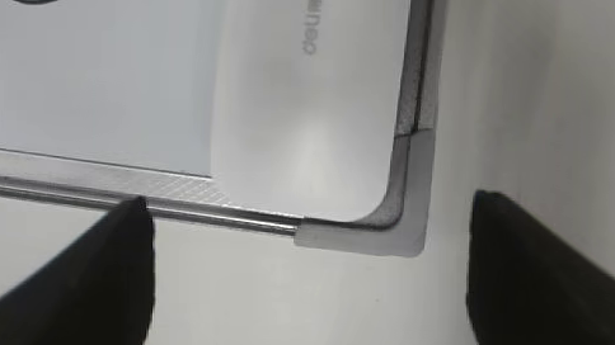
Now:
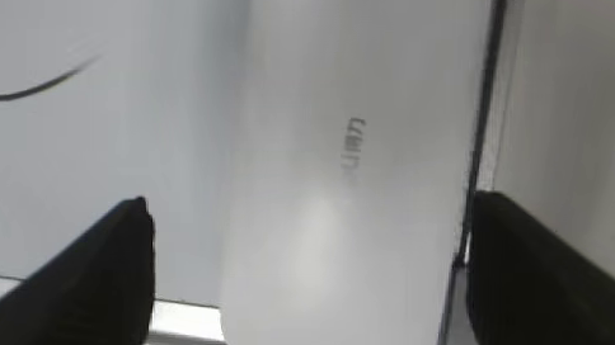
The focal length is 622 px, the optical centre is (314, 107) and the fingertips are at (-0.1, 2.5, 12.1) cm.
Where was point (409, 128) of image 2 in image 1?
out of view
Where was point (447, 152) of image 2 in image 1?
[391, 12]
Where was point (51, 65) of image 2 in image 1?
out of view
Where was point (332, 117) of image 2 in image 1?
out of view
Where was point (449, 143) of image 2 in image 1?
[391, 4]
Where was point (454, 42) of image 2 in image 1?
out of view
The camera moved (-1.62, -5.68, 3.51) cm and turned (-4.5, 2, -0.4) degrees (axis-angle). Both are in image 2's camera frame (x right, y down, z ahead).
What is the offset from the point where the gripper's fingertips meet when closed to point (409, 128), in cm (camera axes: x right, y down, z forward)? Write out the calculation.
Same point in image 1: out of view, so can't triangulate
Estimated depth ≈ 15.8 cm
Right of the camera = (x − centre x) × depth / focal length = (409 − 314) × 15.8 / 622 = 2.4 cm
Down from the camera = (y − centre y) × depth / focal length = (128 − 107) × 15.8 / 622 = 0.5 cm
Offset = (right, down, depth) − fingertips = (2.4, 0.5, 15.8) − (-0.1, 2.5, 12.1) = (2.5, -2.0, 3.7) cm
Between the fingers? no
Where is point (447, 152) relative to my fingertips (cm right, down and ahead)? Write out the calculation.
Same point in image 1: (391, 12)
Lens distortion: small
With the camera's turn undone = (391, 12) rotated by (4.5, -2, 0.4) degrees = (371, -38)
Disparity in y = -38 − 152 = -190 px
Pixels from centre = -38 − 107 = -145 px
Depth = (focal length × move down − pixels from centre × move ahead) / disparity = (622 × (-5.68) − (-145) × 3.51) / (-190) = (-3532.96 − (-508.95)) / (-190) = -3024.01 / (-190) = 15.9 cm
Right of the camera = (x − centre x) × depth / focal length = (447 − 314) × 15.9 / 622 = 3.4 cm
Down from the camera = (y − centre y) × depth / focal length = (152 − 107) × 15.9 / 622 = 1.2 cm
Offset = (right, down, depth) − fingertips = (3.4, 1.2, 15.9) − (-0.1, 2.5, 12.1) = (3.5, -1.3, 3.8) cm
Between the fingers? no
